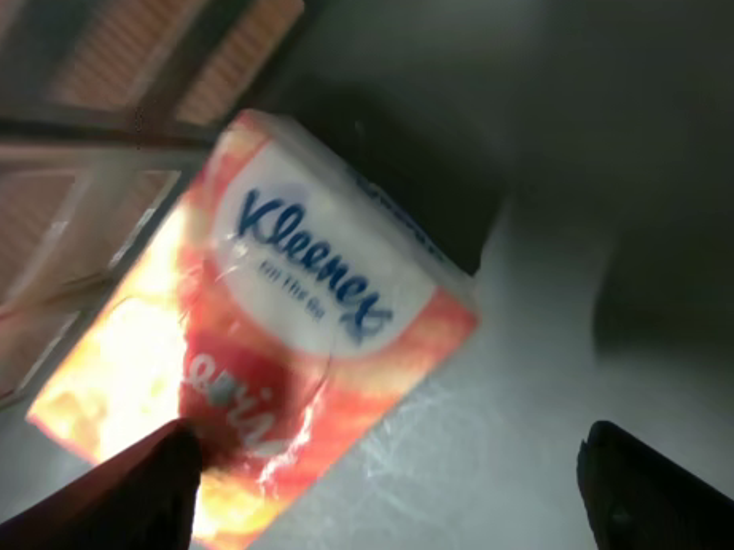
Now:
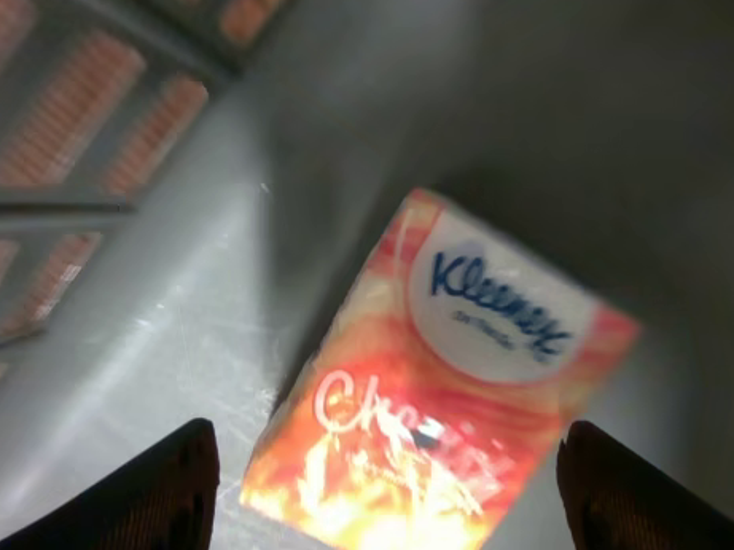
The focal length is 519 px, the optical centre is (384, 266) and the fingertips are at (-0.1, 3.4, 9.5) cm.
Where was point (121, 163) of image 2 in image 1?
[206, 87]
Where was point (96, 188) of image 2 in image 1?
[177, 120]
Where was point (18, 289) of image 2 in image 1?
[89, 231]
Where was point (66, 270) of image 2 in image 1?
[144, 212]
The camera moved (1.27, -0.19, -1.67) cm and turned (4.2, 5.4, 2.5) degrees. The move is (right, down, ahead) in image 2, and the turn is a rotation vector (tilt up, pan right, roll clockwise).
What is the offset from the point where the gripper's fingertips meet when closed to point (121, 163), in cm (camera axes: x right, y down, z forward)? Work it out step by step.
Same point in image 1: (206, 87)
Lens distortion: small
Without the rotation = (206, 87) rotated by (-4.2, -5.4, -2.5) degrees = (147, 132)
Disparity in y = 132 - 163 = -31 px
Pixels from centre = 132 - 266 = -134 px
Depth = (focal length × move down - pixels from centre × move ahead) / disparity = (519 × (-0.19) - (-134) × (-1.67)) / (-31) = (-98.61 - 223.78) / (-31) = -322.39 / (-31) = 10.4 cm
Right of the camera = (x - centre x) × depth / focal length = (121 - 384) × 10.4 / 519 = -5.3 cm
Down from the camera = (y - centre y) × depth / focal length = (163 - 266) × 10.4 / 519 = -2.1 cm
Offset = (right, down, depth) - fingertips = (-5.3, -2.1, 10.4) - (-0.1, 3.4, 9.5) = (-5.2, -5.5, 0.9) cm
Would the fingertips close on that exact spot? no
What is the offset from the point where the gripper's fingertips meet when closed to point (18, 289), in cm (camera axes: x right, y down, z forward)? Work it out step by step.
Same point in image 1: (89, 231)
Lens distortion: small
Without the rotation = (89, 231) rotated by (-4.2, -5.4, -2.5) degrees = (20, 283)
Disparity in y = 283 - 289 = -6 px, too small to triangulate
Depth by eye ≈ 9.9 cm
Right of the camera = (x - centre x) × depth / focal length = (18 - 384) × 9.9 / 519 = -7.0 cm
Down from the camera = (y - centre y) × depth / focal length = (289 - 266) × 9.9 / 519 = 0.4 cm
Offset = (right, down, depth) - fingertips = (-7.0, 0.4, 9.9) - (-0.1, 3.4, 9.5) = (-6.9, -3.0, 0.4) cm
Would the fingertips close on that exact spot? no
